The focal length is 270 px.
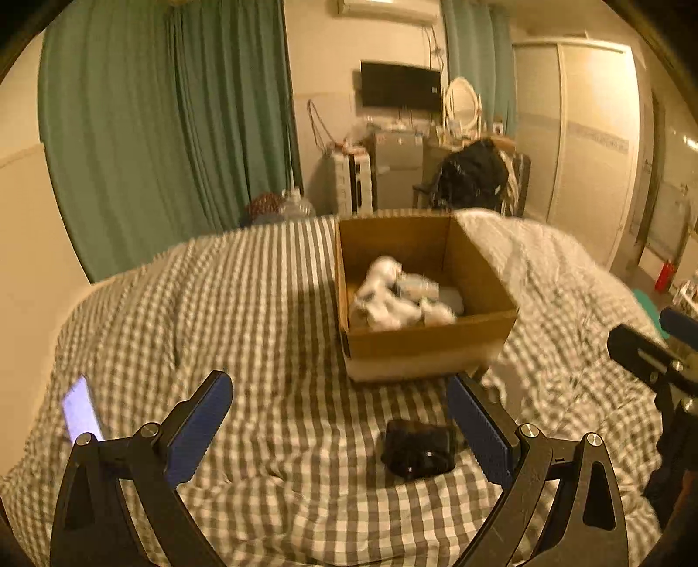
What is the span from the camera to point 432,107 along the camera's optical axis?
1809 mm

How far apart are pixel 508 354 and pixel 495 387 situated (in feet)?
0.244

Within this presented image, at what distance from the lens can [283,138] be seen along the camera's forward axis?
1955mm

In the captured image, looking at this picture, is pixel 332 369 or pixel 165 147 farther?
pixel 165 147

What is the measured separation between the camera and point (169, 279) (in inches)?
16.19

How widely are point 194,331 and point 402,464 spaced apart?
342 mm

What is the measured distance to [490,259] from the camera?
47.3cm

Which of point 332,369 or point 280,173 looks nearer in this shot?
point 332,369

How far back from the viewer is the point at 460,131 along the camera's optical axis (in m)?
1.841

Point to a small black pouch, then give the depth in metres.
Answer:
[416, 449], 0.210 metres

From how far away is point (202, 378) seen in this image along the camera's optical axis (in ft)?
1.037

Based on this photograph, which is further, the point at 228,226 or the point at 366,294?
the point at 228,226

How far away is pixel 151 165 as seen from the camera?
1140 millimetres

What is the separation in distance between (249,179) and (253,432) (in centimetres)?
226.8

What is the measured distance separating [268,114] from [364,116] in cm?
79.0

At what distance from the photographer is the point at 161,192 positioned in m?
1.293

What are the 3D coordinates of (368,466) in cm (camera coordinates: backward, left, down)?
(-21.9, -2.9, 16.3)

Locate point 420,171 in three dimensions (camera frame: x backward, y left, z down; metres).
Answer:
(-1.900, -0.652, -0.992)
